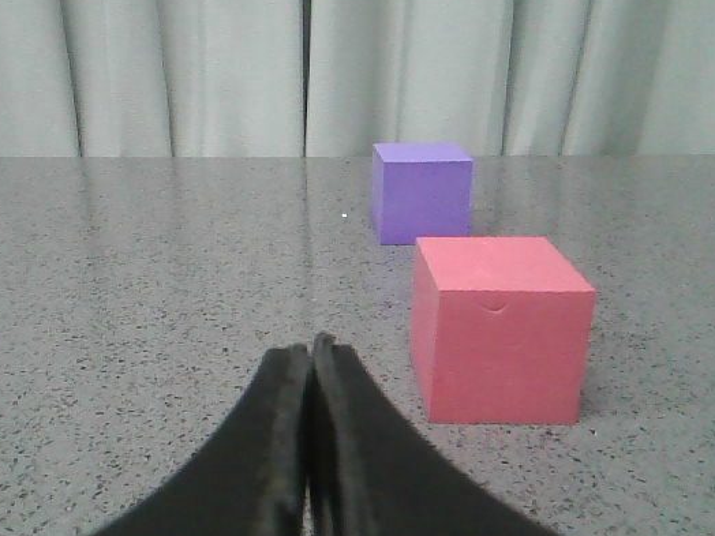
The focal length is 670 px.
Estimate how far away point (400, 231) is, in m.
0.462
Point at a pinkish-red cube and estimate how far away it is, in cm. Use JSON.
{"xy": [502, 306], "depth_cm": 25.6}
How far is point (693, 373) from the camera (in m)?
0.311
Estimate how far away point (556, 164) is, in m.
0.679
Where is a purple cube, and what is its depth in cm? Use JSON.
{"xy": [420, 177], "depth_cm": 44.9}
